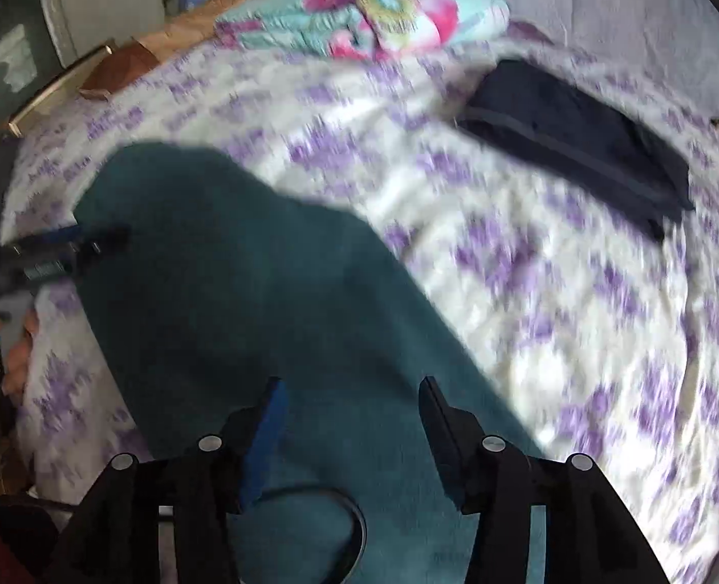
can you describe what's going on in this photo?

a dark green piece of cloth is spread out on a bed covered in white fabric with purple flowers, and a gripper reaches in from the left edge to its side. a folded dark cloth lies at the upper right, and a colorful bundle of fabric sits at the top. two black gripper jaws and a dark cable show at the bottom.

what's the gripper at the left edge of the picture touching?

the dark green cloth

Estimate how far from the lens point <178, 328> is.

Approx. 15.7 centimeters

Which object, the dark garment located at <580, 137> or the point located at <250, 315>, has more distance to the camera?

The dark garment

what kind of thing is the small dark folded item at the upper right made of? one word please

fabric

